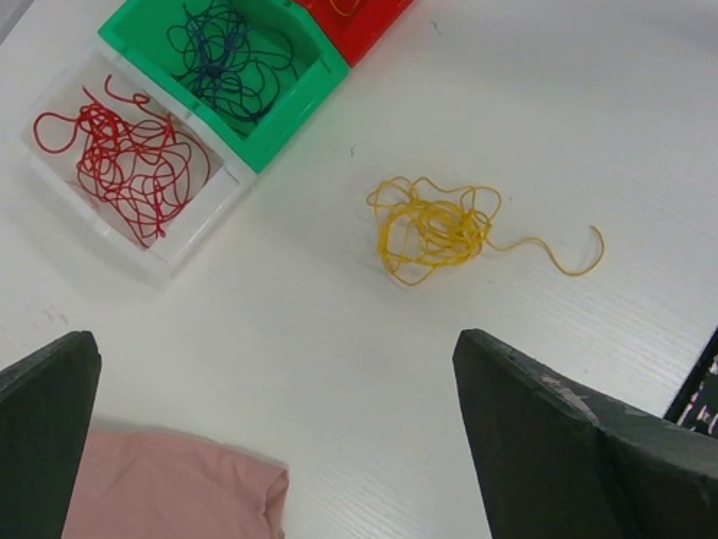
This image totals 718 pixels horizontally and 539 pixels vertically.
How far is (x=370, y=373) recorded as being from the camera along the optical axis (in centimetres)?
50.0

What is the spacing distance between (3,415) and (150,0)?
51.3cm

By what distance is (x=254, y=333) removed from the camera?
0.52 meters

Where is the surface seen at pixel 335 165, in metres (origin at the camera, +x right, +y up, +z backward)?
(-0.021, 0.090, -0.543)

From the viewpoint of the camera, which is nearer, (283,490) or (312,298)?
(283,490)

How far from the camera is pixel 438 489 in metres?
0.48

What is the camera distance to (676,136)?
52.0 centimetres

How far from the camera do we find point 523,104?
538mm

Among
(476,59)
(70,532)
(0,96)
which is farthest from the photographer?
(0,96)

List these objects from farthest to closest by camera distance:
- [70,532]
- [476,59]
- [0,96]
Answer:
1. [0,96]
2. [476,59]
3. [70,532]

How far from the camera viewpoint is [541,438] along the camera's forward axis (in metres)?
0.10

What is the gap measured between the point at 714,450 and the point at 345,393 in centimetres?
42.5

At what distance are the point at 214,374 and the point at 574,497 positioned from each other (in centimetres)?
44.8

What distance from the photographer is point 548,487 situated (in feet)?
0.33

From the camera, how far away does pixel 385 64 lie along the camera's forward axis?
1.837ft

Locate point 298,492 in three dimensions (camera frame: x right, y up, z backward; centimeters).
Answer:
(-4.8, -17.3, -48.4)

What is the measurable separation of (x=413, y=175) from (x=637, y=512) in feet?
1.54

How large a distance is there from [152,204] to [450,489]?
33.8 cm

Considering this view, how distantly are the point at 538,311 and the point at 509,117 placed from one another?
16.4 centimetres

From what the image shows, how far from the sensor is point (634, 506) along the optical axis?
7.9 cm

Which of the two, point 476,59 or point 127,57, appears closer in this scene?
point 127,57

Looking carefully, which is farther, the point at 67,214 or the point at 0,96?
the point at 0,96

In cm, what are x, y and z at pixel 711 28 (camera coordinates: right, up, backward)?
(28.3, 19.6, -53.7)
